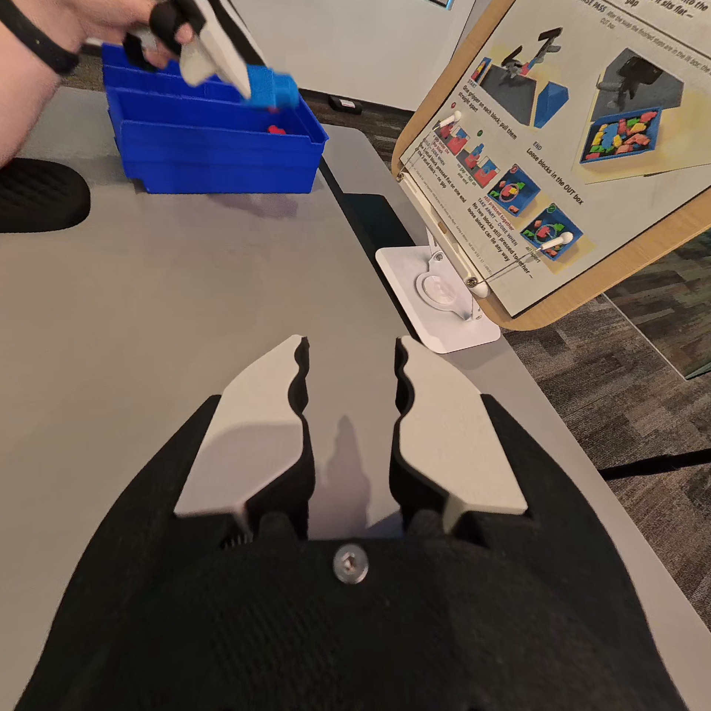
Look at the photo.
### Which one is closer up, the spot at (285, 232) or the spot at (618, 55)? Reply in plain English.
It's the spot at (618, 55).

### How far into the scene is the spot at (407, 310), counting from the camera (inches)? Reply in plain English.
Its depth is about 18.6 inches.

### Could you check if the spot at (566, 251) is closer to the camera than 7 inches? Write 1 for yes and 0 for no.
0

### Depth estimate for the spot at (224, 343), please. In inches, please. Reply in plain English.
Depth: 14.2 inches.

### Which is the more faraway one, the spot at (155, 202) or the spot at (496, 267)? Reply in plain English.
The more distant is the spot at (155, 202).

